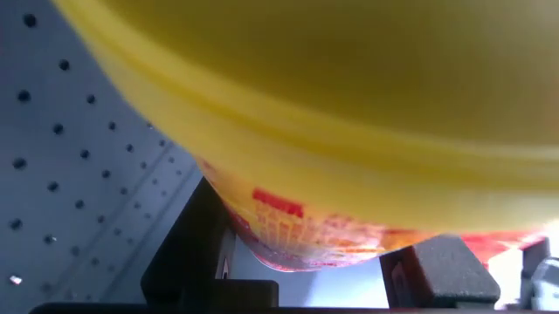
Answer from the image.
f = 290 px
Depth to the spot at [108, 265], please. 23.4 centimeters
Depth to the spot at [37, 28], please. 14.8 centimeters
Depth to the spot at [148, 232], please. 26.8 centimeters
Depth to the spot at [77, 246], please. 20.4 centimeters
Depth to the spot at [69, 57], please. 16.7 centimeters
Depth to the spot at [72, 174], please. 18.7 centimeters
